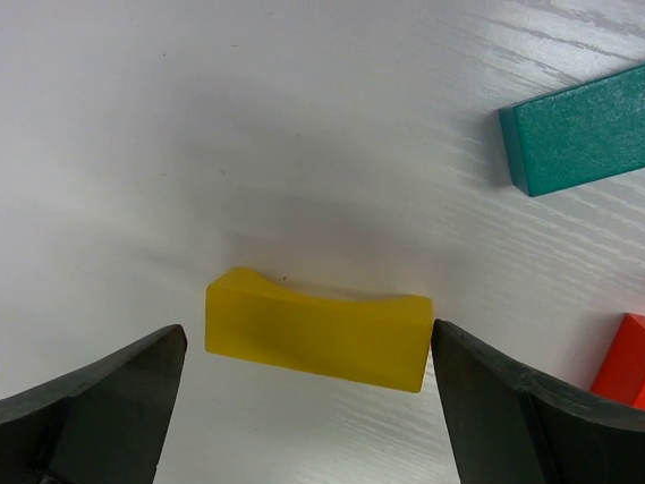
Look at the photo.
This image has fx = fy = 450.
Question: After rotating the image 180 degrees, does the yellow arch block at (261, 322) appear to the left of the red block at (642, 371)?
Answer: no

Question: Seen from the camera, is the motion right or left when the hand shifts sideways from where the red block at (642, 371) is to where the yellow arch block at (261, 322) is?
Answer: left

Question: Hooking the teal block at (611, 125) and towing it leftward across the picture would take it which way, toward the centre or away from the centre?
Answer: toward the centre

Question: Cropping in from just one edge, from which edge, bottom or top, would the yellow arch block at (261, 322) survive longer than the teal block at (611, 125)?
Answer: top

